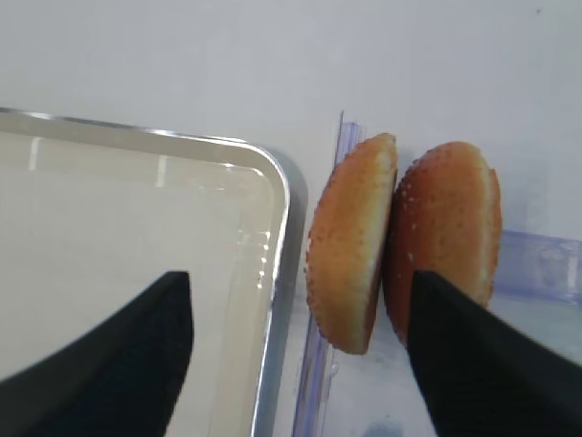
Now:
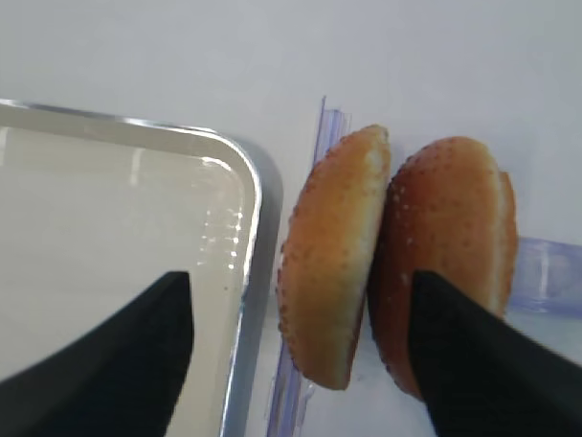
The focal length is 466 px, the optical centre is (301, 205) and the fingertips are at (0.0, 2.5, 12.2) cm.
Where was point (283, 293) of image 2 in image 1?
[310, 269]
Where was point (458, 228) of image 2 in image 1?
[453, 213]
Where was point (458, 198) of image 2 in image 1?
[453, 190]
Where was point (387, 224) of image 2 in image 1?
[396, 214]
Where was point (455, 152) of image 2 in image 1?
[451, 154]
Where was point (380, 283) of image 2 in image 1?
[391, 262]
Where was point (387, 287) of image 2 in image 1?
[396, 265]
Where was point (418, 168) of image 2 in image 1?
[422, 167]
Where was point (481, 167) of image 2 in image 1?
[473, 165]
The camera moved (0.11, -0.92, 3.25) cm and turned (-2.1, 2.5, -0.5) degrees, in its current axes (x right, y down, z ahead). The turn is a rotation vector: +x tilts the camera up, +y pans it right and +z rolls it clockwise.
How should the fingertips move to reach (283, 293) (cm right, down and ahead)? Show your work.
In image 1: (310, 269)
Lens distortion: small
Without the rotation = (310, 269) rotated by (2.1, -2.5, 0.5) degrees = (289, 252)
Shift in y = 252 − 293 = -41 px
Pixels from centre = 252 − 205 = 47 px
Depth = (focal length × move down − pixels from centre × move ahead) ÷ shift = (466 × (-0.92) − 47 × 3.25) ÷ (-41) = (-428.72 − 152.75) ÷ (-41) = -581.47 ÷ (-41) = 14.2 cm
Right of the camera = (x − centre x) × depth ÷ focal length = (283 − 301) × 14.2 ÷ 466 = -0.5 cm
Down from the camera = (y − centre y) × depth ÷ focal length = (293 − 205) × 14.2 ÷ 466 = 2.7 cm
Offset = (right, down, depth) − fingertips = (-0.5, 2.7, 14.2) − (0.0, 2.5, 12.2) = (-0.5, 0.2, 2.0) cm
Between the fingers? no
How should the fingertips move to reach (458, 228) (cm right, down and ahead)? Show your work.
In image 1: (453, 213)
Lens distortion: small
Without the rotation = (453, 213) rotated by (2.1, -2.5, 0.5) degrees = (431, 197)
Shift in y = 197 − 228 = -31 px
Pixels from centre = 197 − 205 = -8 px
Depth = (focal length × move down − pixels from centre × move ahead) ÷ shift = (466 × (-0.92) − (-8) × 3.25) ÷ (-31) = (-428.72 − (-26)) ÷ (-31) = -402.72 ÷ (-31) = 13.0 cm
Right of the camera = (x − centre x) × depth ÷ focal length = (458 − 301) × 13.0 ÷ 466 = 4.4 cm
Down from the camera = (y − centre y) × depth ÷ focal length = (228 − 205) × 13.0 ÷ 466 = 0.6 cm
Offset = (right, down, depth) − fingertips = (4.4, 0.6, 13.0) − (0.0, 2.5, 12.2) = (4.4, -1.9, 0.8) cm
Between the fingers? maybe
